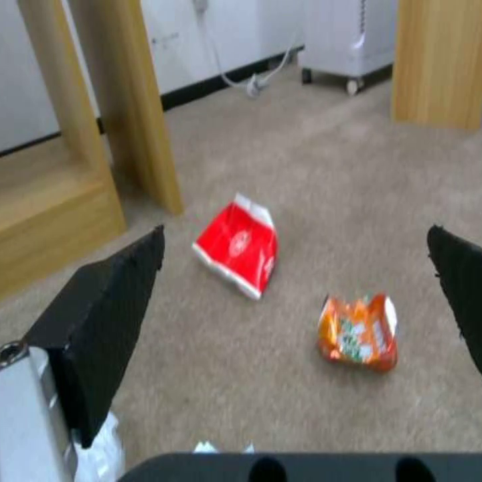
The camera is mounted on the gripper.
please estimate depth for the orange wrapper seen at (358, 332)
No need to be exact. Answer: Close to 15 inches.
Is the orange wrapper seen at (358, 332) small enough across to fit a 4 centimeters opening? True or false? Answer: false
